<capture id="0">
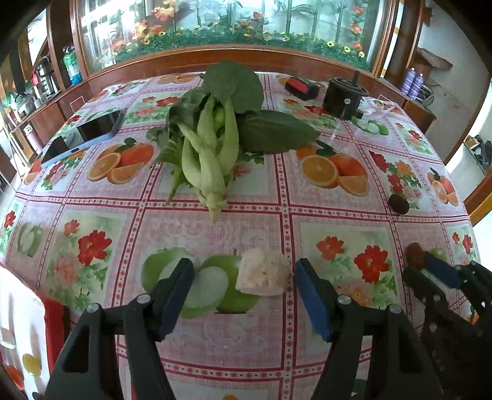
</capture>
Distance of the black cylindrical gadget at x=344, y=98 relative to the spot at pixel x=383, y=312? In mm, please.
288

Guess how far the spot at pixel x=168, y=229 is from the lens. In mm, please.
138

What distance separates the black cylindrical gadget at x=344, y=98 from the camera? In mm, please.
223

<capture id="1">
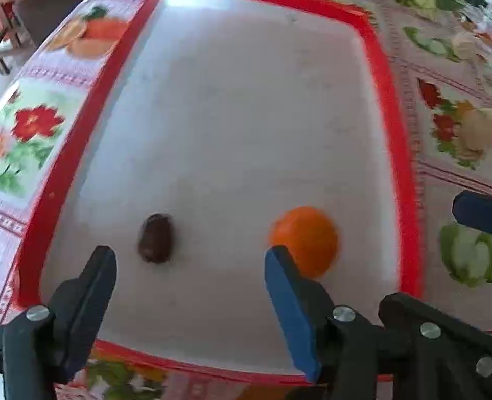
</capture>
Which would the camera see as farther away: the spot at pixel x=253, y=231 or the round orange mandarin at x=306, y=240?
spot at pixel x=253, y=231

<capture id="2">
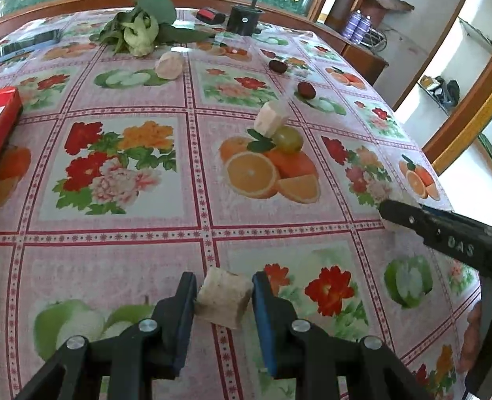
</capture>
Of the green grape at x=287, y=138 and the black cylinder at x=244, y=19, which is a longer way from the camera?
black cylinder

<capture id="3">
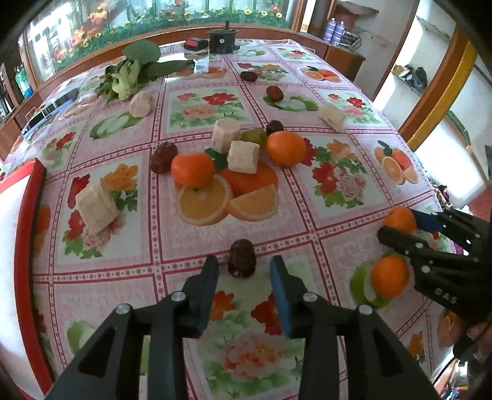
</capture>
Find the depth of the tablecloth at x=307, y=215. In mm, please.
153

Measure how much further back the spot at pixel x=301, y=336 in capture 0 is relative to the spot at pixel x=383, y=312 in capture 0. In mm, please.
38

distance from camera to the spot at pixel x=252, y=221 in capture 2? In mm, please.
162

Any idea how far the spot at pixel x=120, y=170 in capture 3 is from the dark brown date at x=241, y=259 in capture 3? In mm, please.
142

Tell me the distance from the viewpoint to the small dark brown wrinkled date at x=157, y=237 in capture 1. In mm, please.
154

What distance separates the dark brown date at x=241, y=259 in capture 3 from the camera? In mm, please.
122

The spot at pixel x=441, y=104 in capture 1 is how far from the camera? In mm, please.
253

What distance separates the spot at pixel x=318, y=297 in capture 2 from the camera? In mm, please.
144

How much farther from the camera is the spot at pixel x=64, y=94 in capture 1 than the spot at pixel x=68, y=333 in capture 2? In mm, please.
114

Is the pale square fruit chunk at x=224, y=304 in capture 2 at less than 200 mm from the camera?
yep

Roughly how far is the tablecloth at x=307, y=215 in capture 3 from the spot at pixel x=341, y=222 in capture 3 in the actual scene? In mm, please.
34

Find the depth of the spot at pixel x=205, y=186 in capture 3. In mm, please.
156

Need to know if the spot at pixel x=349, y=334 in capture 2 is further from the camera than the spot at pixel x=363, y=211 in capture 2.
nope

